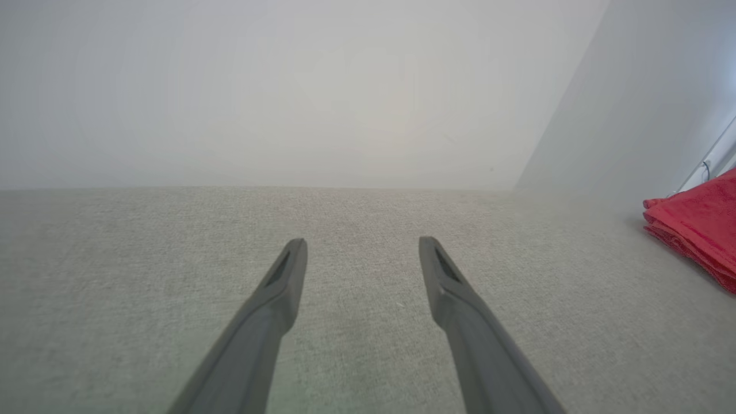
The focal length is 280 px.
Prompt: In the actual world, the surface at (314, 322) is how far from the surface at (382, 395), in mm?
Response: 53 mm

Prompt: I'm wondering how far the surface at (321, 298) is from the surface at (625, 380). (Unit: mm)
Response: 189 mm

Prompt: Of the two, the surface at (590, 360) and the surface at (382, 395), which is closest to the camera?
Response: the surface at (382, 395)

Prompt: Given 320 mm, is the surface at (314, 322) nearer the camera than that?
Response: yes

